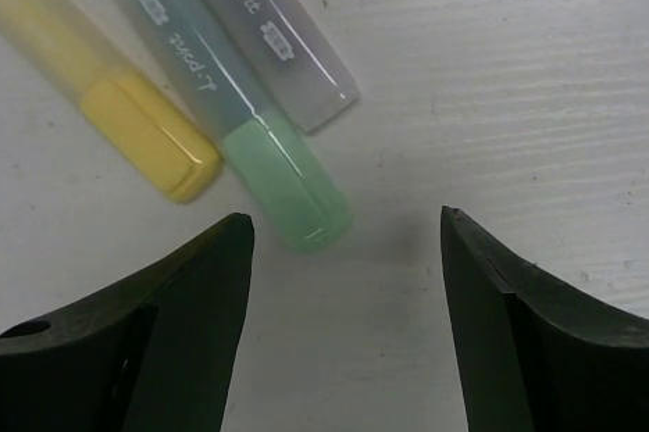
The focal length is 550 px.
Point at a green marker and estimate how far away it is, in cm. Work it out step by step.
Position in the image: (238, 113)
Edge pixels: (191, 107), (247, 67)
Size in the image = √((247 − 191)² + (107 − 67)²) = 69 px
True size ≈ 2.2 cm
Distance from the camera = focal length × true size ÷ size in the image = 550 × 2.2 ÷ 69 = 17.5 cm
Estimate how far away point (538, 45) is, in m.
0.170
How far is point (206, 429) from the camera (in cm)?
10.5
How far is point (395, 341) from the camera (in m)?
0.189
